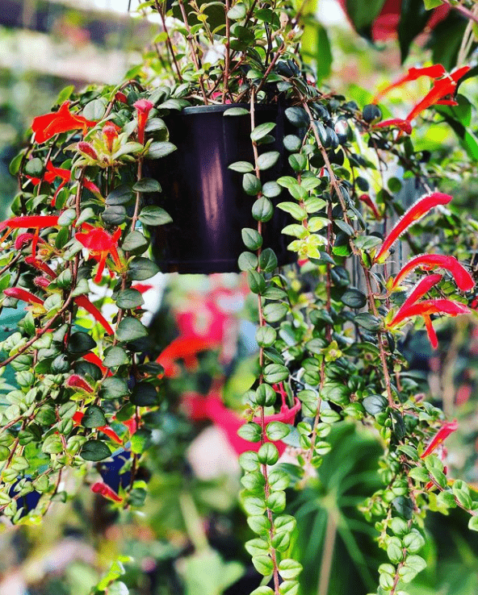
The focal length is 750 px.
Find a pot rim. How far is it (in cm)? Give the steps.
Pixel: (226, 107)
Edges: (179, 112), (278, 105)
Apparent size = sqrt((278 - 179)**2 + (112 - 105)**2) = 99 px
Actual size ~ 7.9 cm
Distance = focal length * actual size / apparent size = 750 * 7.9 / 99 = 59.8 cm
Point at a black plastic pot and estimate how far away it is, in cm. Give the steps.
Pixel: (212, 189)
Edges: (196, 272), (228, 106)
Apparent size = sqrt((228 - 196)**2 + (272 - 106)**2) = 169 px
Actual size ~ 14.3 cm
Distance = focal length * actual size / apparent size = 750 * 14.3 / 169 = 63.5 cm
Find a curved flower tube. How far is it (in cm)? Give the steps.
Pixel: (427, 314)
Edges: (388, 324), (468, 308)
Apparent size = sqrt((468 - 388)**2 + (324 - 308)**2) = 82 px
Actual size ~ 6.0 cm
Distance = focal length * actual size / apparent size = 750 * 6.0 / 82 = 54.9 cm
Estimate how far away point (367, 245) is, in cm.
54.7
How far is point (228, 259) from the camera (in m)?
0.654
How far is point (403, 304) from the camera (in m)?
0.565
